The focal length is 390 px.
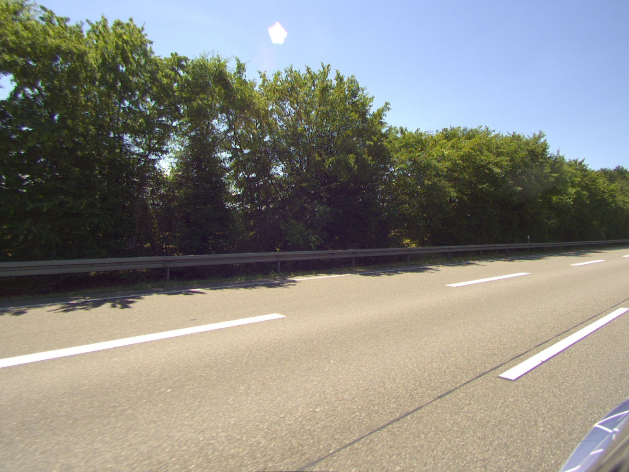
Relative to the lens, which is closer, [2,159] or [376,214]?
[2,159]

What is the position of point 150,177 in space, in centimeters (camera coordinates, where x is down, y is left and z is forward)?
(-181, 531, 1236)

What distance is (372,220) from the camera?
19.4 metres

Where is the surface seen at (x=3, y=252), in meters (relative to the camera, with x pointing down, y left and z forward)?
(0.41, 8.07, 9.71)

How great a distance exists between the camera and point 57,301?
25.5ft

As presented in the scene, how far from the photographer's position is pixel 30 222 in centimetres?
1064

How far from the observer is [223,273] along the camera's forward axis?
47.1 feet

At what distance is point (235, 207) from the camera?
15292 mm

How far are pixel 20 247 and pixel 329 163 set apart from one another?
36.5ft

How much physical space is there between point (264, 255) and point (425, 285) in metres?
5.25

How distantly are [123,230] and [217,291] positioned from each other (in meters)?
4.34

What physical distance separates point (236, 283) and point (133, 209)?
409 cm

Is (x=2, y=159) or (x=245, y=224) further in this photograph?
(x=245, y=224)

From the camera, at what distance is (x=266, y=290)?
31.9 ft

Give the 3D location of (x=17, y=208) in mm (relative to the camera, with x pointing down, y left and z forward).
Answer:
(-666, 7539, 9516)

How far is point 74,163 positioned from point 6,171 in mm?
1775

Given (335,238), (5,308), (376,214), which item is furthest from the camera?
(376,214)

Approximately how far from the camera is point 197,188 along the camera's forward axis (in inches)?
531

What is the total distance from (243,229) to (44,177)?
7.29 meters

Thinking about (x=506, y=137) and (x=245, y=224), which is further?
(x=506, y=137)

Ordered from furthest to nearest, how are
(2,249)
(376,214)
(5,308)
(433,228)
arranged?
1. (433,228)
2. (376,214)
3. (2,249)
4. (5,308)

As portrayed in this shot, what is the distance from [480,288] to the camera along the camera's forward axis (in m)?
10.5

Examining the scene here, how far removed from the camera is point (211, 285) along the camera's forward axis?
405 inches
